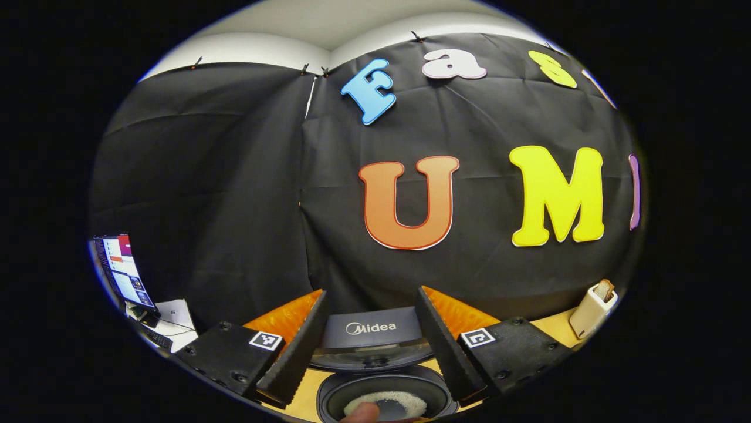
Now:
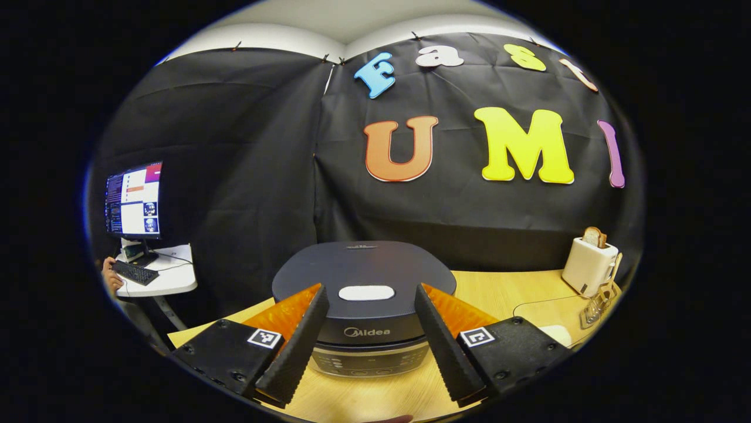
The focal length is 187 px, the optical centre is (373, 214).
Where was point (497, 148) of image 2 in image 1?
[534, 205]
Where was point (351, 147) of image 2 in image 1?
[345, 198]
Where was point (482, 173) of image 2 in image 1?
[513, 238]
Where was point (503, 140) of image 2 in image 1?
[542, 194]
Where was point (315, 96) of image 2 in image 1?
[294, 122]
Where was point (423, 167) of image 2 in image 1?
[441, 232]
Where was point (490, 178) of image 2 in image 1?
[521, 245]
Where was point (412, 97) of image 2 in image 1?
[420, 124]
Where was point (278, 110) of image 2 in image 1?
[249, 147]
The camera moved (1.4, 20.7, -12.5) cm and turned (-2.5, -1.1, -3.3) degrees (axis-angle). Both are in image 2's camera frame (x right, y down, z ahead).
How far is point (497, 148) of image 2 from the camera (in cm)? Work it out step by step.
Match in image 1: (534, 205)
Lens distortion: too large to triangulate
Depth ≈ 43.8 cm
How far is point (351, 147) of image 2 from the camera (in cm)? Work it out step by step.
Match in image 1: (345, 198)
Lens distortion: too large to triangulate
Depth ≈ 69.1 cm
